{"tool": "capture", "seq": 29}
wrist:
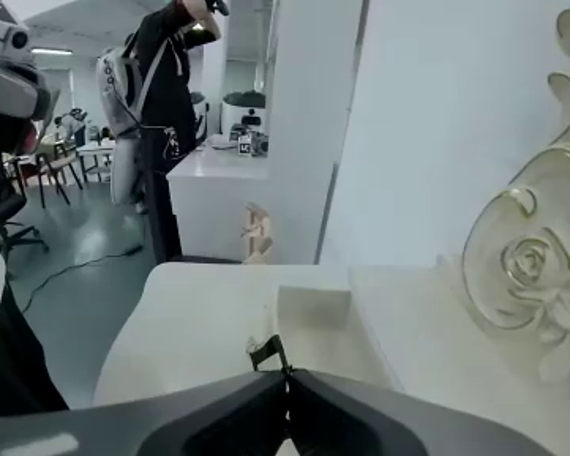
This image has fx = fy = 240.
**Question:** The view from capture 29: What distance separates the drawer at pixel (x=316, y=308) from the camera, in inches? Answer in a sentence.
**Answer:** The estimated depth of the drawer at pixel (x=316, y=308) from the camera is 12.1 inches.

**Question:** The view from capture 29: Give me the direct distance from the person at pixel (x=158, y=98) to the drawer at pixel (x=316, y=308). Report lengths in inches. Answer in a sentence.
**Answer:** The person at pixel (x=158, y=98) and the drawer at pixel (x=316, y=308) sit about 49.3 inches from each other.

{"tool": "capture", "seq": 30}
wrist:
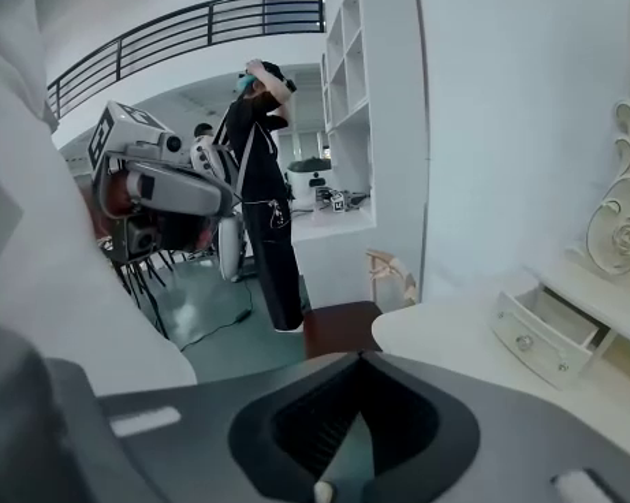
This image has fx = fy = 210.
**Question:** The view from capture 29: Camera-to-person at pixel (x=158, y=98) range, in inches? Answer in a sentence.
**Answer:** Judging by eye, the person at pixel (x=158, y=98) is 41.5 inches from the camera.

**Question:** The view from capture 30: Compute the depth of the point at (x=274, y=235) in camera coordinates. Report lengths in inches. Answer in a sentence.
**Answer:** The range from the camera to the point at (x=274, y=235) is 48.7 inches.

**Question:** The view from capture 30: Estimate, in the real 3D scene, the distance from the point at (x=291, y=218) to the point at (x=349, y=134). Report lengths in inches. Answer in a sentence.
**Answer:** Going straight from the point at (x=291, y=218) to the point at (x=349, y=134) covers 32.8 inches.

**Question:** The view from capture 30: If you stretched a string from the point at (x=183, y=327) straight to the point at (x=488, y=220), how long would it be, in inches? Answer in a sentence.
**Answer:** The point at (x=183, y=327) and the point at (x=488, y=220) are 94.9 inches apart.

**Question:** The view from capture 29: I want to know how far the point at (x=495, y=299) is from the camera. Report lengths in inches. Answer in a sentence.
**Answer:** Judging by eye, the point at (x=495, y=299) is 7.7 inches from the camera.

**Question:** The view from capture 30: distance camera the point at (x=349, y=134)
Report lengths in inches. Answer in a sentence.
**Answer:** From the lens, the point at (x=349, y=134) is about 58.5 inches away.

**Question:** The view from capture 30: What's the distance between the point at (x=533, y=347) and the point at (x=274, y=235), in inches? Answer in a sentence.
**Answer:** The segment joining the point at (x=533, y=347) and the point at (x=274, y=235) has a length of 48.0 inches.

